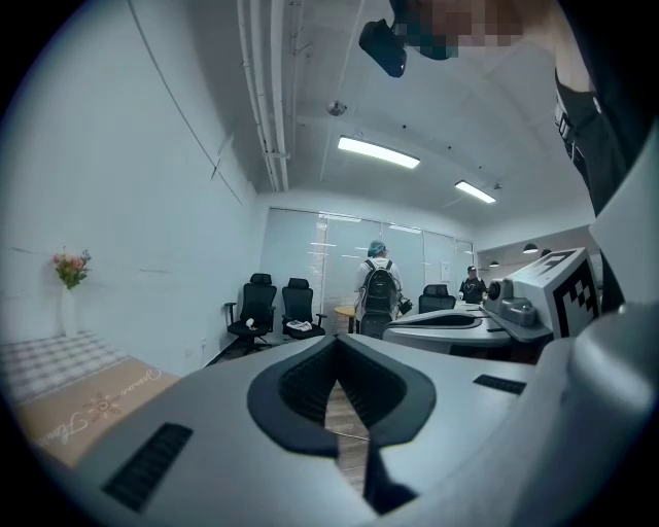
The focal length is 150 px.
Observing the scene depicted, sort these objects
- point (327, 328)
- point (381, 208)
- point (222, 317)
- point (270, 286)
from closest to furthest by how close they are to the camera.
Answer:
1. point (222, 317)
2. point (270, 286)
3. point (327, 328)
4. point (381, 208)

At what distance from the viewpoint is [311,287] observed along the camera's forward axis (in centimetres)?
246.5

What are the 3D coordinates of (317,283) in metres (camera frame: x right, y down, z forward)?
(-0.220, 0.339, 2.492)

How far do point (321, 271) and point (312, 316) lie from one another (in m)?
0.743

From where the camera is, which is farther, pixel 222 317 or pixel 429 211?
pixel 429 211

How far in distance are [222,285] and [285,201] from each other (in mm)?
1670

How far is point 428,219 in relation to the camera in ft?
10.073

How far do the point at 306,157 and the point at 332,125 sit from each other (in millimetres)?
1243

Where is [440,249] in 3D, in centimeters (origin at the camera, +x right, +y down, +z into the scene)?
(239.1, -28.4, 304.5)

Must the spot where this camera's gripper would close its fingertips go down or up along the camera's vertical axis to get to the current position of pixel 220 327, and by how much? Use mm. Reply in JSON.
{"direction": "down", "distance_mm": 713}

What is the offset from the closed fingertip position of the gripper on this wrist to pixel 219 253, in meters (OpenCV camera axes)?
(-1.214, -0.149, 1.380)

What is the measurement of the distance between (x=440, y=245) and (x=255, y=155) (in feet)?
12.887

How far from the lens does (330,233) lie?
8.580 ft

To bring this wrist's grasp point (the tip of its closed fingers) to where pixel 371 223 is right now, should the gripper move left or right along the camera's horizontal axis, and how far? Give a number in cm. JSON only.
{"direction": "right", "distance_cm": 72.0}

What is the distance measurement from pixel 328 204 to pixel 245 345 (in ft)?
8.536

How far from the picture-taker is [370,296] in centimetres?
136.8

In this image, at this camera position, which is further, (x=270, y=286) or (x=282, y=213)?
(x=282, y=213)

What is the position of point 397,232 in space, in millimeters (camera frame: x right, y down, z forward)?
(1282, -587, 2861)

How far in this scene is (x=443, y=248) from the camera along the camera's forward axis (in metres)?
3.071

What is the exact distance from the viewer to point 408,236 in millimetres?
2901

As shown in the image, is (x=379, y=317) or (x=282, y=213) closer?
(x=379, y=317)

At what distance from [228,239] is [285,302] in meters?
1.130

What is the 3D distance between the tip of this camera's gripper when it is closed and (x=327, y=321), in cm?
251.4

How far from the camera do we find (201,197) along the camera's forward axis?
1.052m

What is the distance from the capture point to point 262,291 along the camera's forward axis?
2.122 m

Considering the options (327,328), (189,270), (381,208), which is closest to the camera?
(189,270)

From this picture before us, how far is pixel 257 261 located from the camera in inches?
90.53
